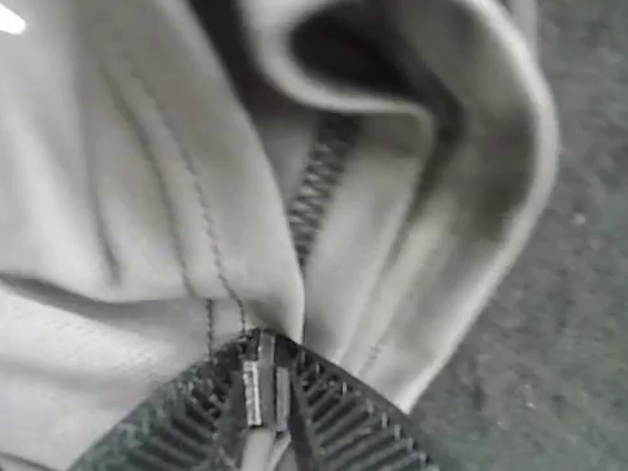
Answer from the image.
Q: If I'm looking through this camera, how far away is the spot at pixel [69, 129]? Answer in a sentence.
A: The camera is separated from the spot at pixel [69, 129] by 13 centimeters.
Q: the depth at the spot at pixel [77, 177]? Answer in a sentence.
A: The spot at pixel [77, 177] sits 13 centimeters from the camera.
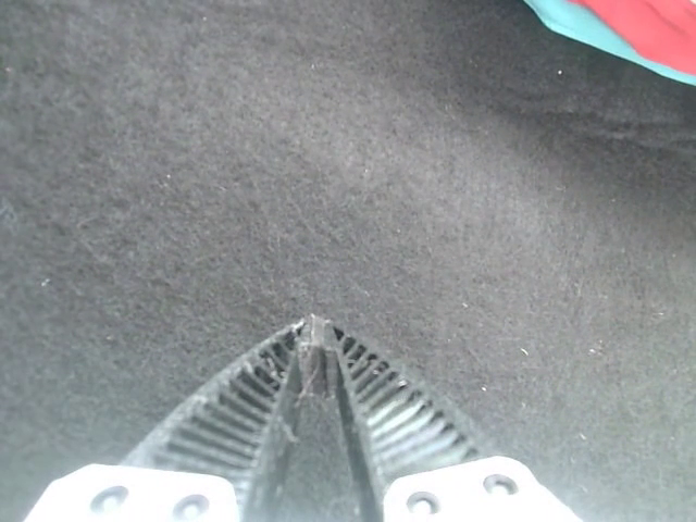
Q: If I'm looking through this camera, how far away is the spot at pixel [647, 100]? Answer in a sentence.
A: The camera is separated from the spot at pixel [647, 100] by 19 centimeters.
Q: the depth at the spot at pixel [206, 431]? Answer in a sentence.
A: The spot at pixel [206, 431] sits 9 centimeters from the camera.
